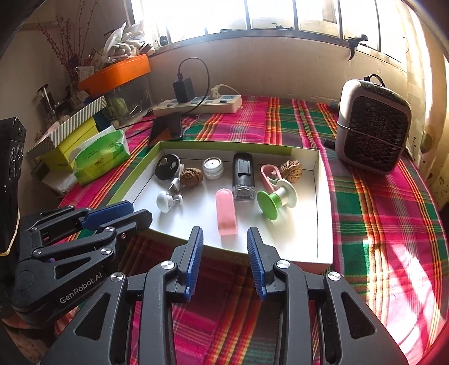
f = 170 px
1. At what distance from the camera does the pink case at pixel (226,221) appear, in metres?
Close to 0.160m.
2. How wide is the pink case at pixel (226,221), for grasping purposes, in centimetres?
It measures about 1.7cm.
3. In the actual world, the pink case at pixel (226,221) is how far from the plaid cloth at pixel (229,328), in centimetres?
Somewhere around 10.1cm.
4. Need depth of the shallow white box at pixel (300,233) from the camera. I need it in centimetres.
Around 16.1cm.
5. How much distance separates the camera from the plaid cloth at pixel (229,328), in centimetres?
About 11.1cm.
